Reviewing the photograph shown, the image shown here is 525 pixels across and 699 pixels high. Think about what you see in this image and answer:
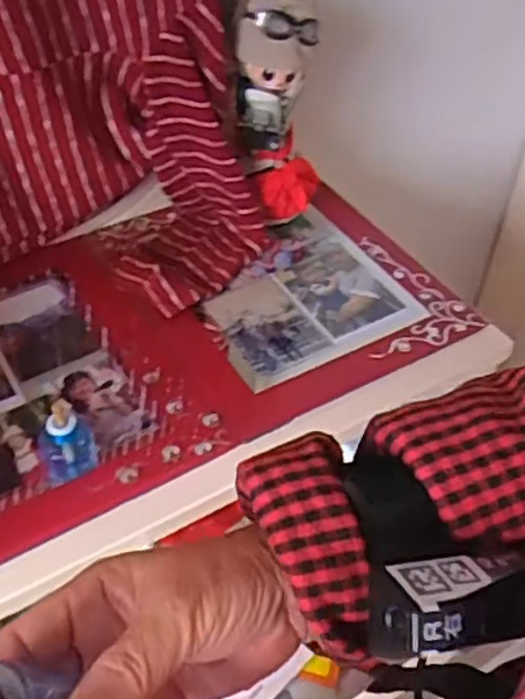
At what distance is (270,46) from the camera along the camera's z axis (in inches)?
27.15

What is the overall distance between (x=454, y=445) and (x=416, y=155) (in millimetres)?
1192

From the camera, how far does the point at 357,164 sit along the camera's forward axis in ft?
4.277

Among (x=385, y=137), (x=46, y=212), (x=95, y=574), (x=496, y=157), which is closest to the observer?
(x=95, y=574)

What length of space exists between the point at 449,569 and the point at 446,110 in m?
1.335

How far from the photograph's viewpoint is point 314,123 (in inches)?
44.89

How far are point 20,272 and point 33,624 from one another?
58.5 cm

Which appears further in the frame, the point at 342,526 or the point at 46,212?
the point at 46,212

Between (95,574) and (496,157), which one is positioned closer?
(95,574)

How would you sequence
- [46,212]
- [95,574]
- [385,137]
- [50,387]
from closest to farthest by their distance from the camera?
1. [95,574]
2. [50,387]
3. [46,212]
4. [385,137]

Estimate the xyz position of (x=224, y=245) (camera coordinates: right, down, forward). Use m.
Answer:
(-0.042, -0.116, 0.817)

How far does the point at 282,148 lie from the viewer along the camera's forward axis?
2.571 feet

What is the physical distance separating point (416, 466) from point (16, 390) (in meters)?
0.465

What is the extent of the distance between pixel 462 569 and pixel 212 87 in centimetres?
56.1

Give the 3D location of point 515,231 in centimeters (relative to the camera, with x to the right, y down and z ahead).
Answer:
(52.4, -24.5, 152.2)

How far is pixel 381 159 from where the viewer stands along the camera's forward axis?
4.397 ft

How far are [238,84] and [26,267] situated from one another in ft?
0.986

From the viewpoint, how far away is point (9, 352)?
711 millimetres

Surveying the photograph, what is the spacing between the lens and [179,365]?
69.9 centimetres

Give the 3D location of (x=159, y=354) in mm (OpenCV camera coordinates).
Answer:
(-99, 4, 706)

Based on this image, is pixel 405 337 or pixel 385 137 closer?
pixel 405 337

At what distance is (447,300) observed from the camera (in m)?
0.773

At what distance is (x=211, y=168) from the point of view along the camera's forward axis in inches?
29.86
